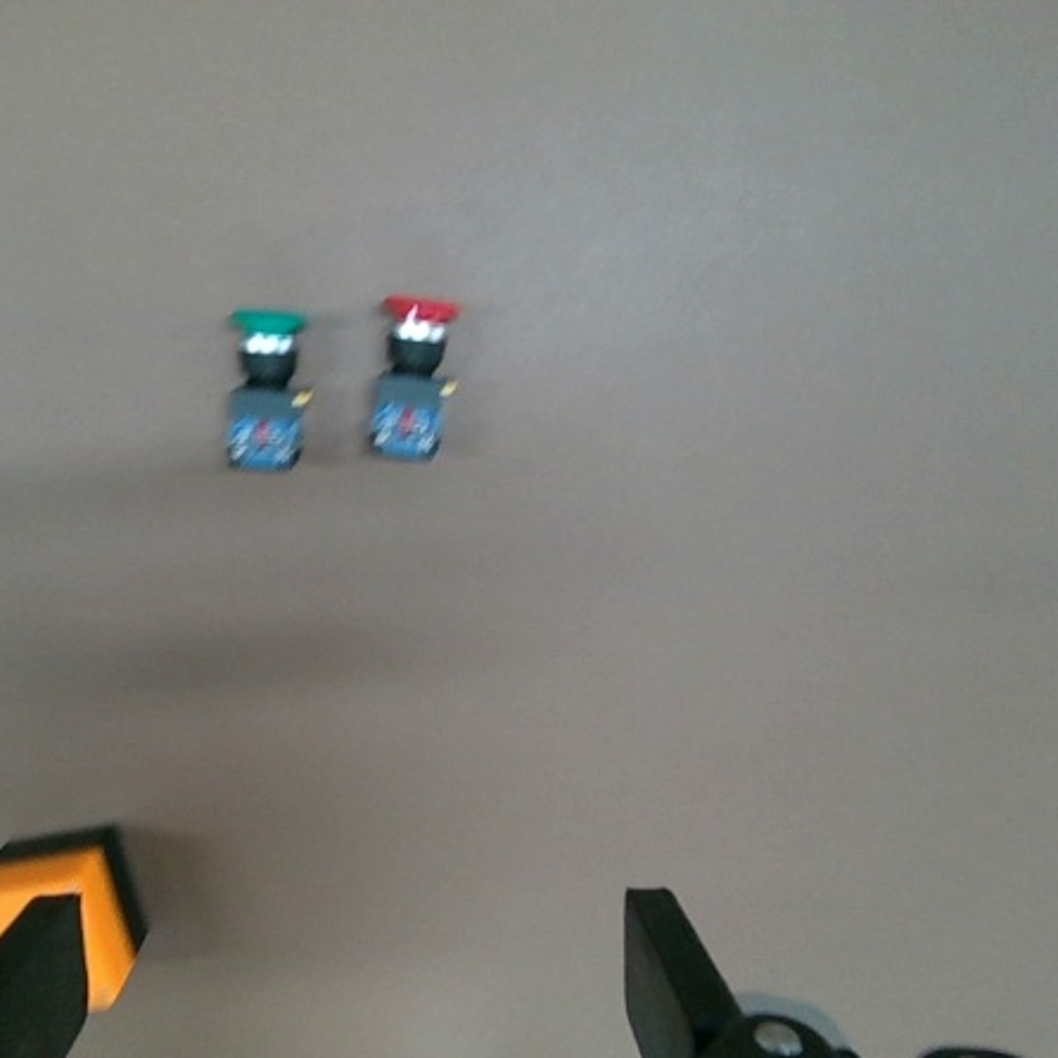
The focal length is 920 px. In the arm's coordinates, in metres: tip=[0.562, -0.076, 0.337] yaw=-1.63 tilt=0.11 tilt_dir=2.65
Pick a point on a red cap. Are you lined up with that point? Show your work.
Red cap: at (428, 309)
Spot straight below the gripper: (419, 545)
Offset right in the image ~ 0.007 m
Offset up in the image ~ 0.123 m
Image right, in the arm's axes = (cos(yaw), sin(yaw)) = (cos(-1.63), sin(-1.63)) = (-0.059, -0.998)
Image up, in the arm's axes = (-sin(yaw), cos(yaw)) = (0.998, -0.059)
Move = offset right * image right + offset up * image up = 0.007 * (-0.059, -0.998) + 0.123 * (0.998, -0.059) = (0.122, -0.014) m
Target = tip + move = (0.562, -0.076) + (0.122, -0.014) = (0.684, -0.090) m
Length of the move = sqrt(0.122**2 + (-0.014)**2) = 0.123 m
Lined up (within 0.02 m)? 0.123 >= 0.02, so no
